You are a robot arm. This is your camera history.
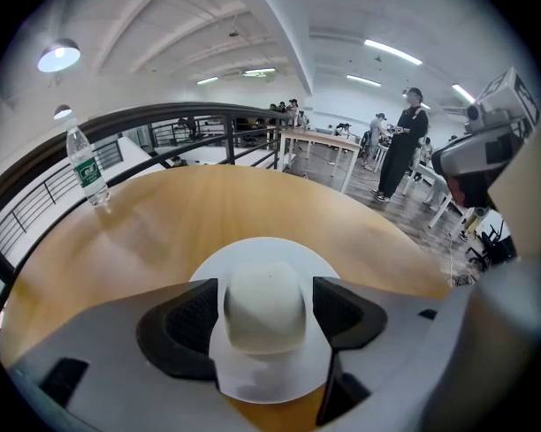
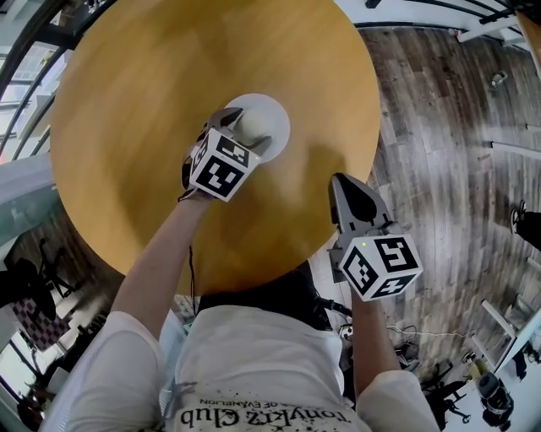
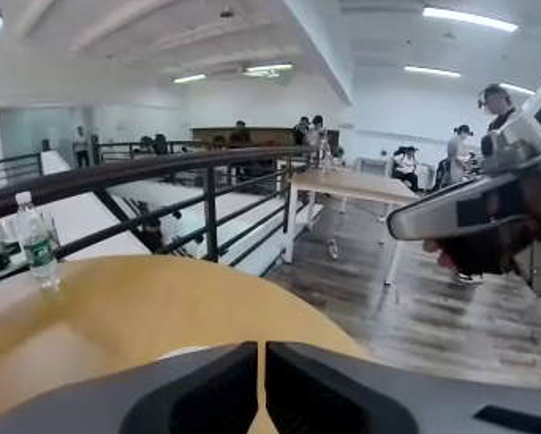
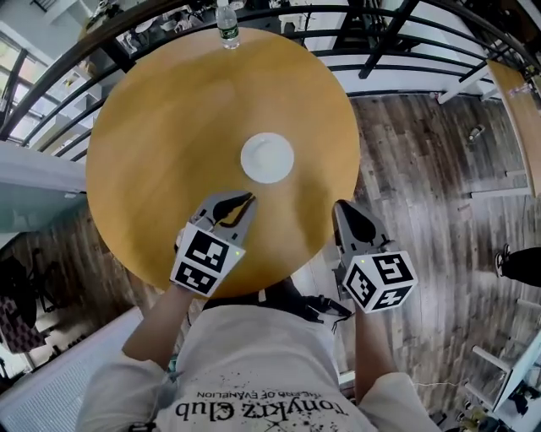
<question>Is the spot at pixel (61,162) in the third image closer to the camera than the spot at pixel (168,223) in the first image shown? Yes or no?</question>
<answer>No</answer>
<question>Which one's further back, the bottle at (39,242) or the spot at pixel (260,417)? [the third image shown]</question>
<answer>The bottle at (39,242)</answer>
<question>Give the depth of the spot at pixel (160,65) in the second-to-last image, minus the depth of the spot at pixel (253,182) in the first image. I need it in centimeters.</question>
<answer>606.5 cm</answer>
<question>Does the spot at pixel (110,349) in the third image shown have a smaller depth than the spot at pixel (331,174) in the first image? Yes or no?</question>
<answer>Yes</answer>
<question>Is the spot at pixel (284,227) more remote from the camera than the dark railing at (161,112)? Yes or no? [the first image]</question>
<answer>No</answer>
